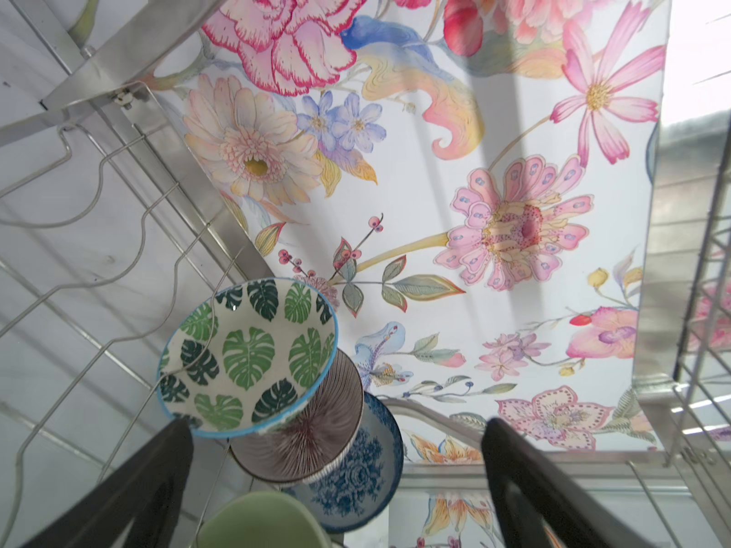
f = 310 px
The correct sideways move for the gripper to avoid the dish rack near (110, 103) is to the right.
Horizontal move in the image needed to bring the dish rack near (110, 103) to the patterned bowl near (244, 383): right.
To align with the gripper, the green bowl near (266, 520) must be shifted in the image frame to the right.
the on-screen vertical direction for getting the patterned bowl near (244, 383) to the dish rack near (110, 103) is up
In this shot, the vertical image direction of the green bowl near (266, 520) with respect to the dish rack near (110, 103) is down.
